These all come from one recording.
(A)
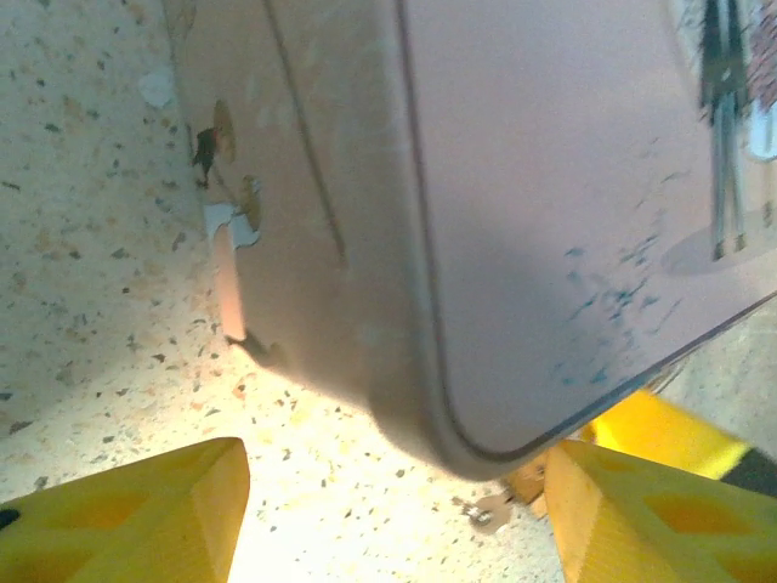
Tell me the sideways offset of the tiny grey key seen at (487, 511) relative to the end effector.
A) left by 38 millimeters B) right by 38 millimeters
B

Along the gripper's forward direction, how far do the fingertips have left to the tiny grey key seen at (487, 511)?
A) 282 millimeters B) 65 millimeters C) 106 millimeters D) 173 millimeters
B

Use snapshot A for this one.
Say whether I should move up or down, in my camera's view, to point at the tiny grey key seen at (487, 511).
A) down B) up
A

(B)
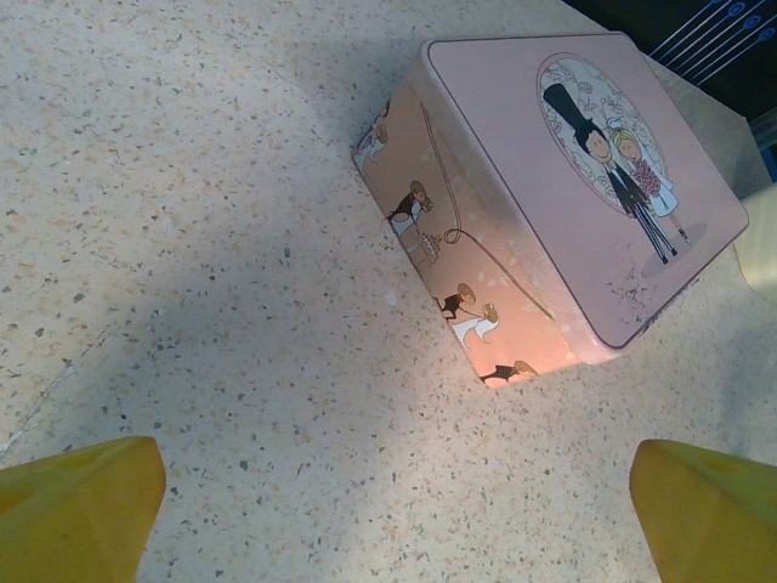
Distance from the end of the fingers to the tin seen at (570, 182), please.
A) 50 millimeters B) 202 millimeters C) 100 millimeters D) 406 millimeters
B

